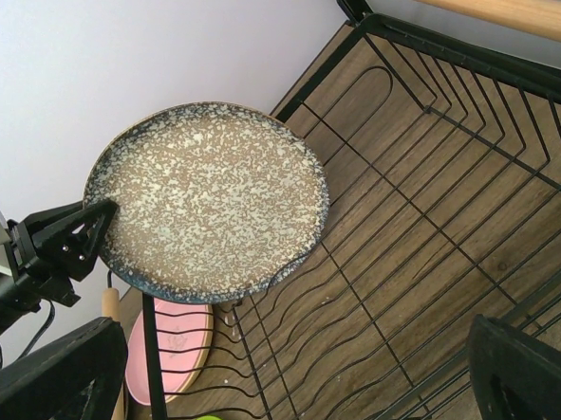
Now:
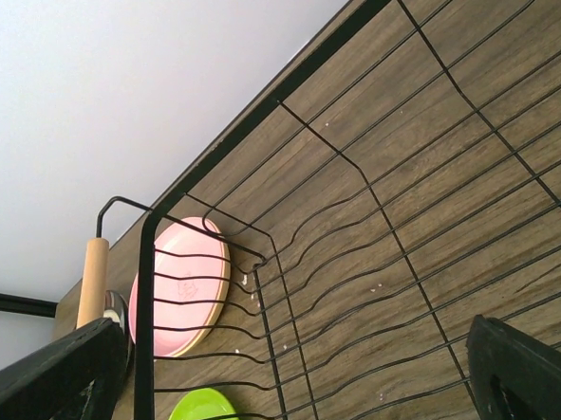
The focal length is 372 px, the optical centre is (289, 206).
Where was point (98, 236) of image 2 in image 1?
[109, 287]
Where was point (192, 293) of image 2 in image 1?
[182, 344]
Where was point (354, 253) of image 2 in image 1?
[306, 279]
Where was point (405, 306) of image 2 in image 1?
[346, 307]
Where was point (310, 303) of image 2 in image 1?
[279, 324]
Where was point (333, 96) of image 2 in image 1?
hidden
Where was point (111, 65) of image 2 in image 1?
hidden
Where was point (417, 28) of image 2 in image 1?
[318, 120]
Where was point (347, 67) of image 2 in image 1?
hidden
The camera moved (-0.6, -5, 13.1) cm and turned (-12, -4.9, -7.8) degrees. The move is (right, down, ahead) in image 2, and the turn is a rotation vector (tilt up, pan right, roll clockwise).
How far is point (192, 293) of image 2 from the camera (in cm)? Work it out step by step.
Match in image 1: (182, 344)
Lens distortion: small
Without the rotation = (182, 344) rotated by (12, 4.9, 7.8) degrees = (209, 247)
Disparity in y = 247 - 293 = -46 px
Pixels from centre = 247 - 206 = 41 px
Depth = (focal length * move down - pixels from centre * move ahead) / disparity = (372 * (-5) - 41 * 13.1) / (-46) = (-1860 - 537.1) / (-46) = -2397.1 / (-46) = 52.1 cm
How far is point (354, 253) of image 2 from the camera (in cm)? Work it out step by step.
Match in image 1: (306, 279)
Lens distortion: small
Without the rotation = (306, 279) rotated by (12, 4.9, 7.8) degrees = (333, 204)
Disparity in y = 204 - 253 = -49 px
Pixels from centre = 204 - 206 = -2 px
Depth = (focal length * move down - pixels from centre * move ahead) / disparity = (372 * (-5) - (-2) * 13.1) / (-49) = (-1860 - (-26.2)) / (-49) = -1833.8 / (-49) = 37.4 cm
